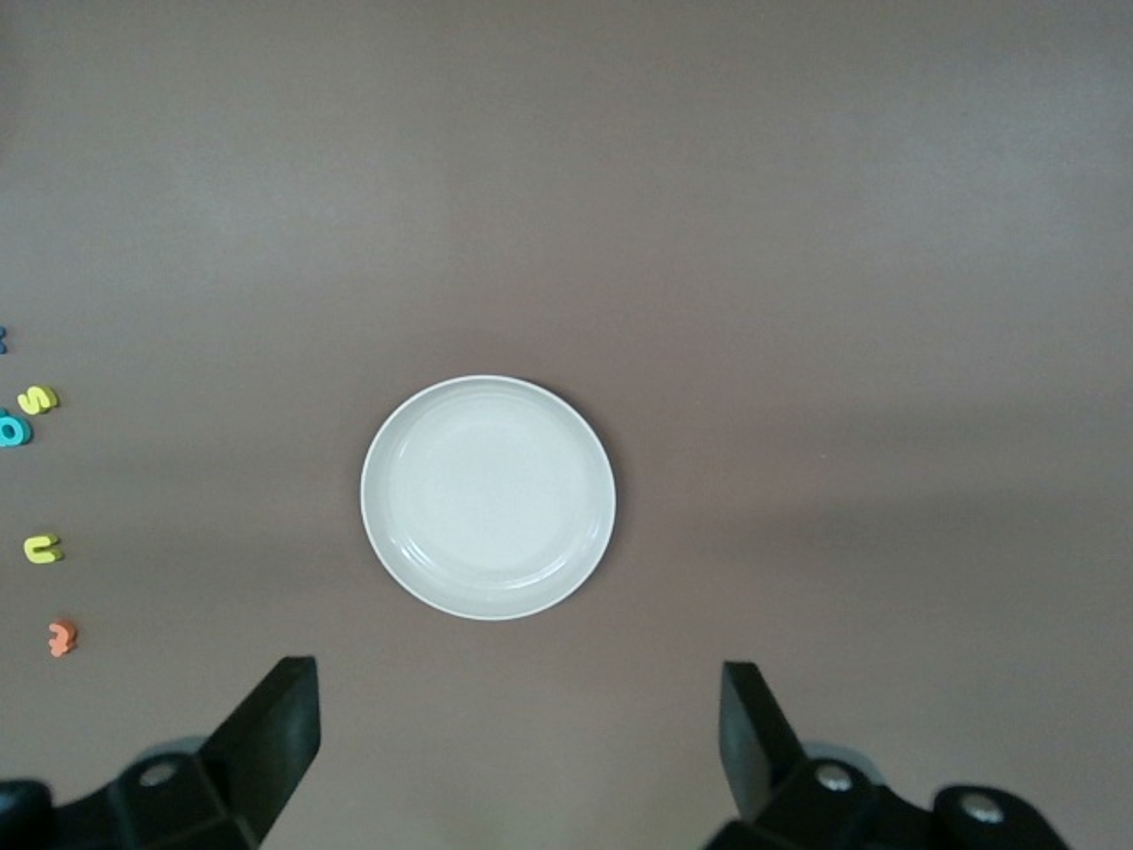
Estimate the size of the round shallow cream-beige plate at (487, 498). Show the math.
True span ≈ 20.1 cm
Edges: (360, 498), (616, 498)
Span in the image = 616 − 360 = 256 px
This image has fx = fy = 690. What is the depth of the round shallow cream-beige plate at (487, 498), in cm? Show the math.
Distance from the camera = focal length × true span ÷ span in the image = 690 × 20.1 ÷ 256 = 54.2 cm
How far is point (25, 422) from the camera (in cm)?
55.8
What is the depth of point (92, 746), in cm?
62.1
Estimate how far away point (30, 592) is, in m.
0.59
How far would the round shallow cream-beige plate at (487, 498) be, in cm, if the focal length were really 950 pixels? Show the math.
Distance from the camera = focal length × true span ÷ span in the image = 950 × 20.1 ÷ 256 = 74.6 cm
